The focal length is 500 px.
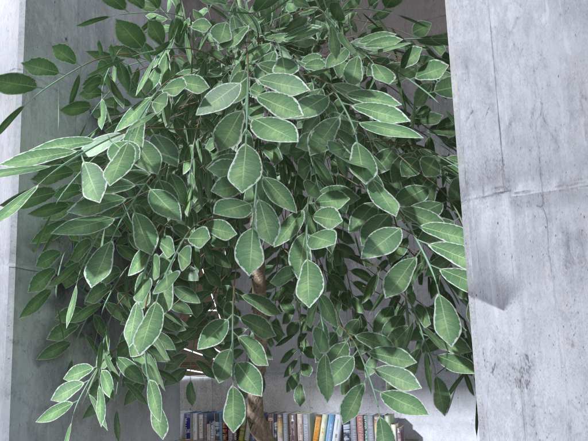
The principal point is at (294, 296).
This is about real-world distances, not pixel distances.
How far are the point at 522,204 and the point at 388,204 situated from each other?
0.50 feet

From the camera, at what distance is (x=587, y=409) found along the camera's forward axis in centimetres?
53

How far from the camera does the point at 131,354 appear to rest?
74 cm

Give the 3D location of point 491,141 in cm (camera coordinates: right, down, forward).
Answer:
(23, -18, 59)

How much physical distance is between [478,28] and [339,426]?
135 inches

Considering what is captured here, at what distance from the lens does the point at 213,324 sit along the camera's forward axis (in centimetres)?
71

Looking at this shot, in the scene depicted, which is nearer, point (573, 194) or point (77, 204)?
point (573, 194)

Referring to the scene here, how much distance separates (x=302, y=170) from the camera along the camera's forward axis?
73 centimetres

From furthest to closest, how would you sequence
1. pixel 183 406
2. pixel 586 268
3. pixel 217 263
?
pixel 183 406 > pixel 217 263 > pixel 586 268

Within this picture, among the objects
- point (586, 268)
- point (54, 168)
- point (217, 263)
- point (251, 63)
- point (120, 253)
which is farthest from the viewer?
point (217, 263)

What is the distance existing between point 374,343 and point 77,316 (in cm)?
46

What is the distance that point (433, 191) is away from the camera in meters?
0.81

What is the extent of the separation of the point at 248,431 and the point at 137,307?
11.7 feet

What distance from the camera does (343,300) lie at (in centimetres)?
126

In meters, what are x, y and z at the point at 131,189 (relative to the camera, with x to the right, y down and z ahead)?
(-0.31, -0.20, 0.96)

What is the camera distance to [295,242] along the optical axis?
2.23 feet

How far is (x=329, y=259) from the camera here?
1224mm

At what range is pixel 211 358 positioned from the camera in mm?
1258

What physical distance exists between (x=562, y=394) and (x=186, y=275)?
81 cm

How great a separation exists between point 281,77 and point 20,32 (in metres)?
0.62

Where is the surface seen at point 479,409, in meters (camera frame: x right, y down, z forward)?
(0.21, 0.13, 0.57)

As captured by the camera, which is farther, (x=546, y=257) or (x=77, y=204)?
(x=77, y=204)

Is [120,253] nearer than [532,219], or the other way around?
[532,219]
